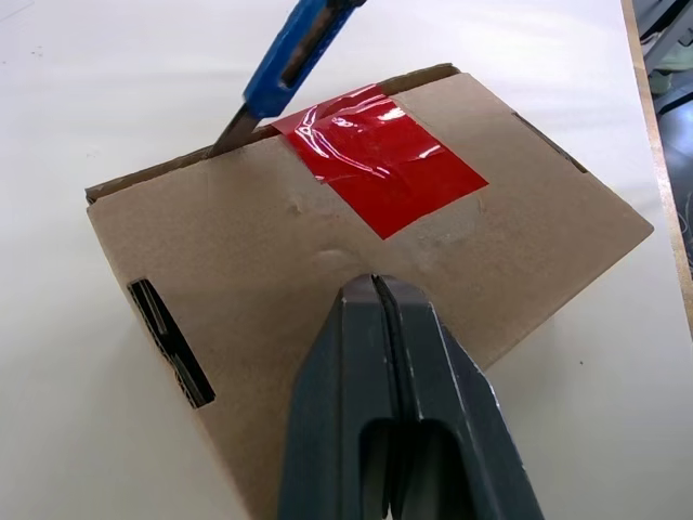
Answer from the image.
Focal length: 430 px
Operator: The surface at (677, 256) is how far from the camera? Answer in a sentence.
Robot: The camera is 19.5cm from the surface at (677, 256).
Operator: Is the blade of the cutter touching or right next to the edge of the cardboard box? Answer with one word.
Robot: Yes
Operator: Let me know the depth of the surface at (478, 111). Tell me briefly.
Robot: Looks like 15.6cm.
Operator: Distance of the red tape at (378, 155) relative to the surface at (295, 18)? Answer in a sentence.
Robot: It's about 4.6cm.
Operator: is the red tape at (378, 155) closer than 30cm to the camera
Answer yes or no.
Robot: yes
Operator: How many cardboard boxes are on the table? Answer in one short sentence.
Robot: There is one cardboard box on the table.
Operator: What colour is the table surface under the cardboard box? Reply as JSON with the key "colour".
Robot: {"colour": "white"}
